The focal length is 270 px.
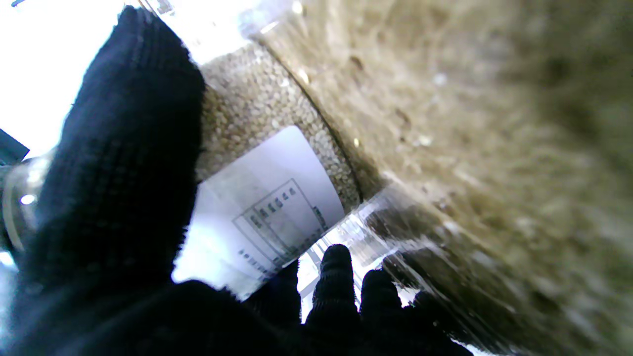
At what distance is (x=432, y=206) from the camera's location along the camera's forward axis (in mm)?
62

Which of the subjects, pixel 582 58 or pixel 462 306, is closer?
pixel 582 58

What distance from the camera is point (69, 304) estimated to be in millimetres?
48

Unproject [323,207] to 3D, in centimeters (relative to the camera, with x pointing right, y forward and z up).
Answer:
(0.1, 9.2, -0.9)

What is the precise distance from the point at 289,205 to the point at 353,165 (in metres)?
0.025

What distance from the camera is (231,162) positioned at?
0.260 ft

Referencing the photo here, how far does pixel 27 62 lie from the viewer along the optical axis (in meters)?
0.950

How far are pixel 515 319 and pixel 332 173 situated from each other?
60 millimetres

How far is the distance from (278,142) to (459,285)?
6.7cm

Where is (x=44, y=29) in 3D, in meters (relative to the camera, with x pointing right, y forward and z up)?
(-0.971, 0.926, 0.536)

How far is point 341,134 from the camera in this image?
8.2 cm

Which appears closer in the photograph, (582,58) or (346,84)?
(582,58)

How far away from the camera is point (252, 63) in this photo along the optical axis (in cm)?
8.6

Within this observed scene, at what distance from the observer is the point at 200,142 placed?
7.3cm

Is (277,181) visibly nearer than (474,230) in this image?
No

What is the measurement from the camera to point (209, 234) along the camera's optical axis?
0.080m

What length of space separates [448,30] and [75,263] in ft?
0.236
